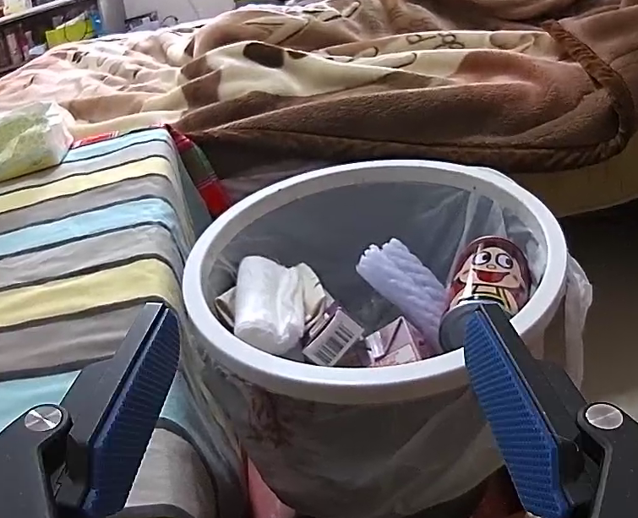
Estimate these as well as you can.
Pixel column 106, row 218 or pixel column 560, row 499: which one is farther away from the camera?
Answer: Pixel column 106, row 218
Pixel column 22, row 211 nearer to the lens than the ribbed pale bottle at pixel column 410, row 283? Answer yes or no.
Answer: No
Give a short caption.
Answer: Gripper over a lined bin beside a bed
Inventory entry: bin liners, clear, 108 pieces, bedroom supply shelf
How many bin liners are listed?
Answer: 108 pieces
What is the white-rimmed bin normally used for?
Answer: Holding trash
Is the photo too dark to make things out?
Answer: No, it is lit well enough to see things clearly.
